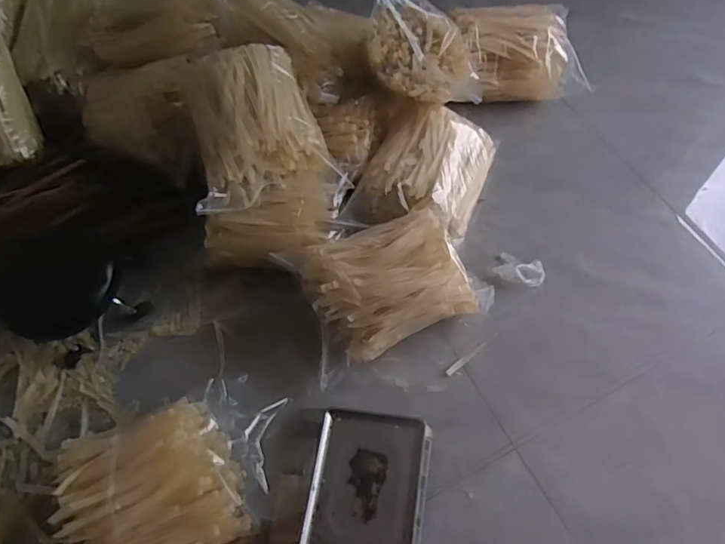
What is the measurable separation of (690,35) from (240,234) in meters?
1.73

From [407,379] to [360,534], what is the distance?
1.296 ft

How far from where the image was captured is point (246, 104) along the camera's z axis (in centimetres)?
133.5

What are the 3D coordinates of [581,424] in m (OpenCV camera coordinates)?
(0.545, 0.380, 1.248)

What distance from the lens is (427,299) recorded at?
1.30 meters

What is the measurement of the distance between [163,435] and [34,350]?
1.940 ft

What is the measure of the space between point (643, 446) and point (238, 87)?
4.420 ft

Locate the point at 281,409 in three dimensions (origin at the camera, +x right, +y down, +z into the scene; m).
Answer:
(-0.206, 0.354, 1.324)

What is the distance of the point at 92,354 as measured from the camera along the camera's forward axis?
4.882 ft

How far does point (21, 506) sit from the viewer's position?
52.18 inches

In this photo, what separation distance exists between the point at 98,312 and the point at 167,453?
572 millimetres

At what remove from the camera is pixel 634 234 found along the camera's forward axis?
1421 mm

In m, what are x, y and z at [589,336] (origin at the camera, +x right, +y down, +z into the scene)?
(0.600, 0.172, 1.331)

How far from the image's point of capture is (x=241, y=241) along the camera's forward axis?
145.2 cm

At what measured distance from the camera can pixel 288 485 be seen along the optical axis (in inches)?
48.02

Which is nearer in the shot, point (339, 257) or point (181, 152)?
point (339, 257)

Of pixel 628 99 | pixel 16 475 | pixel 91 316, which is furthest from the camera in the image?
pixel 628 99

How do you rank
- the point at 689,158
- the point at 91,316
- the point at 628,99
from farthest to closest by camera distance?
the point at 689,158
the point at 628,99
the point at 91,316

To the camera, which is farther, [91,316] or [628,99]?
[628,99]

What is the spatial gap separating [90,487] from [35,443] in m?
0.34

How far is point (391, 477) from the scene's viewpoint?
1.15m

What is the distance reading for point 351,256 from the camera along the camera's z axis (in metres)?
1.26

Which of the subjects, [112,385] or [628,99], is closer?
[112,385]
